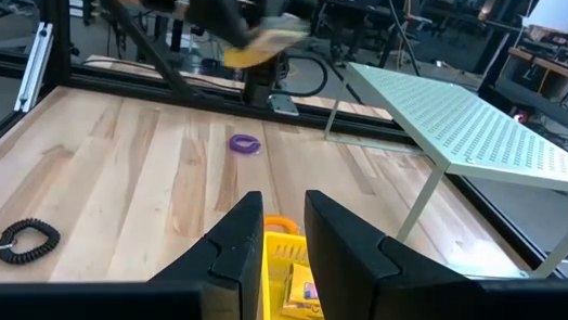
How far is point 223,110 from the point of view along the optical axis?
66.7 centimetres

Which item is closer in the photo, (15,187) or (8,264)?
(8,264)

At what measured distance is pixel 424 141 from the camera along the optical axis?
0.40 metres

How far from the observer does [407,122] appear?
0.43m

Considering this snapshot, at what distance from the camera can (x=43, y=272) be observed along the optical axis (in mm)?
299

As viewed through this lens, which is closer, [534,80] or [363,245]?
[363,245]

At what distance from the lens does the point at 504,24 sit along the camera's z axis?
381.8cm

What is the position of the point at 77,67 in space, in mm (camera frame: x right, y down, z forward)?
(-387, -173, 628)

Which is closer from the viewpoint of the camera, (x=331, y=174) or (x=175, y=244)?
(x=175, y=244)

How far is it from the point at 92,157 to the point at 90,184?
0.06 meters

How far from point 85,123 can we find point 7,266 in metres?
0.27

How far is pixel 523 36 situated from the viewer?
11.858ft

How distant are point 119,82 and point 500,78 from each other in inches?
156.27

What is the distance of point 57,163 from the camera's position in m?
0.42

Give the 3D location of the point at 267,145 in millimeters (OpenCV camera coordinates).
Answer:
(-30, -25, 608)

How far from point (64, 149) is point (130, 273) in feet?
0.75

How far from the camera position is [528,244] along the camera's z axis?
1.732 feet

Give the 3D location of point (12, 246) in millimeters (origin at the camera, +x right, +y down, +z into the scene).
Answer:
(-248, 80, 305)

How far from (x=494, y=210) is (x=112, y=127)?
2.027 feet

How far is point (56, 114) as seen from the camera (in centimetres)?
51.4

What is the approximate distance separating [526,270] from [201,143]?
0.50m

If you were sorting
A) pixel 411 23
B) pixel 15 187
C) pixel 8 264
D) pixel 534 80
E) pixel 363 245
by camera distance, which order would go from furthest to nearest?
pixel 411 23 → pixel 534 80 → pixel 15 187 → pixel 8 264 → pixel 363 245

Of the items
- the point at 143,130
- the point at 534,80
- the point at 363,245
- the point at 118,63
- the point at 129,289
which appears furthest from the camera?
the point at 534,80
